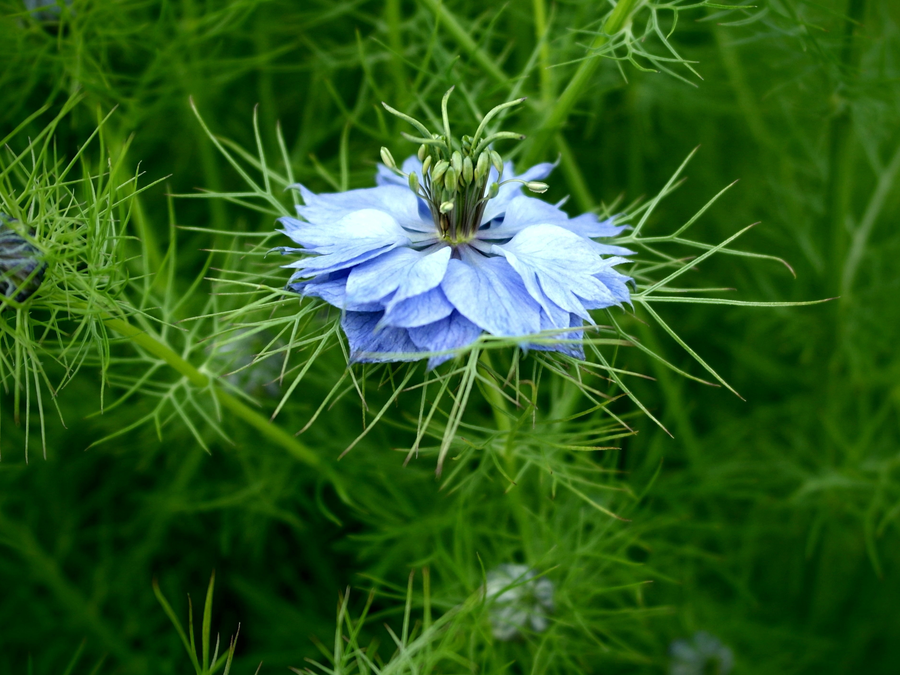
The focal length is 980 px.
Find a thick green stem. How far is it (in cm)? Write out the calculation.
Location: (223, 397)
Opposite edges: (106, 319), (343, 488)
Span in pixels = sqrt((343 - 106)^2 + (488 - 319)^2) = 291 px
True span ≈ 4.0 cm
Depth = focal length * true span / span in pixels = 980 * 4.0 / 291 = 13.5 cm
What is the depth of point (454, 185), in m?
0.119
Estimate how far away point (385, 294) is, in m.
0.105
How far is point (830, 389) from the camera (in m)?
0.199
